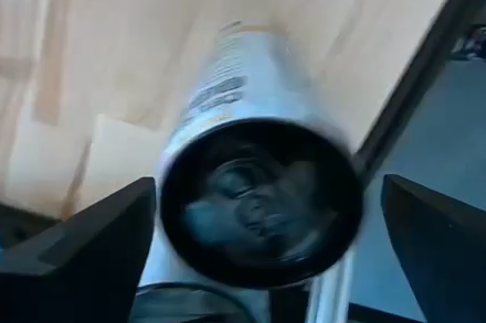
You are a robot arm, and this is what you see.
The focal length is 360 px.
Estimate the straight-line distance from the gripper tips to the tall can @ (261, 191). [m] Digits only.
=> 0.006
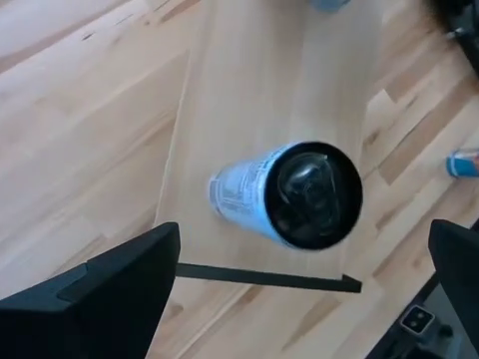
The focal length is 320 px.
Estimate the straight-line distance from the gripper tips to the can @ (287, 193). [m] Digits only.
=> 0.049
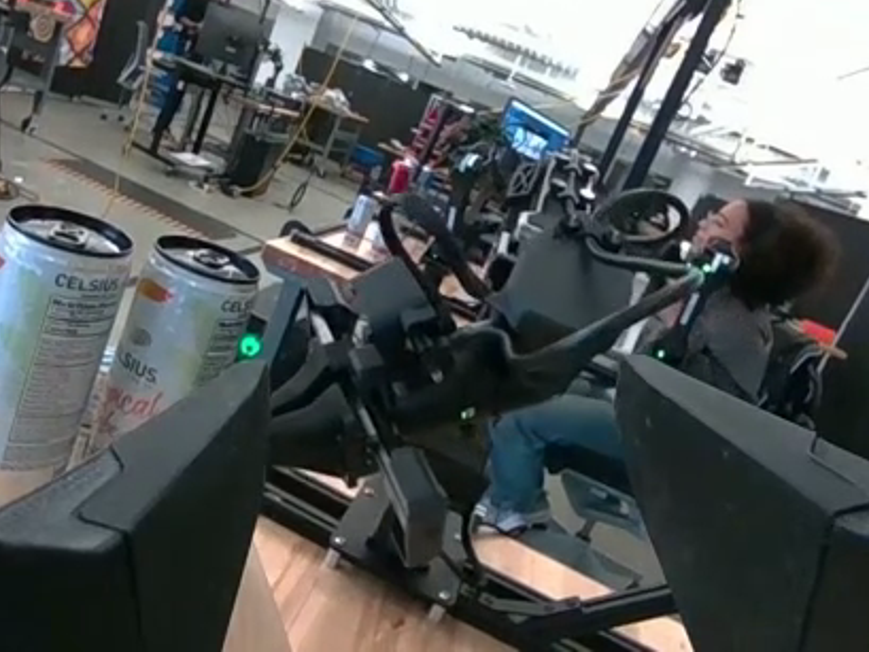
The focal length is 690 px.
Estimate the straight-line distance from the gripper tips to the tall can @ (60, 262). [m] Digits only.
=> 0.223
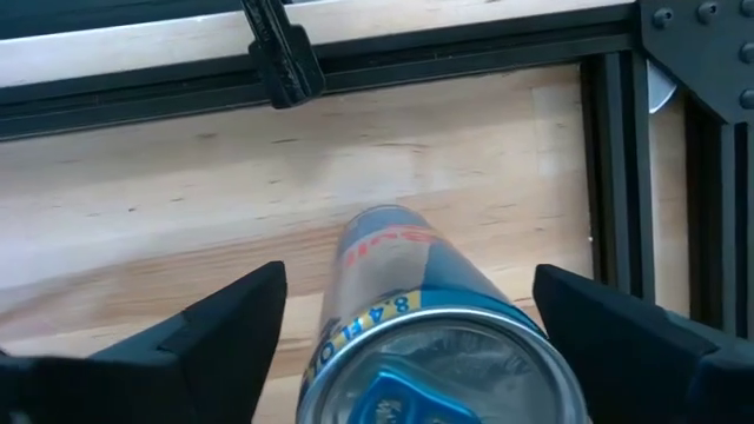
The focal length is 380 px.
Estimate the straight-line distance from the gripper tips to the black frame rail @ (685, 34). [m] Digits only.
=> 0.168
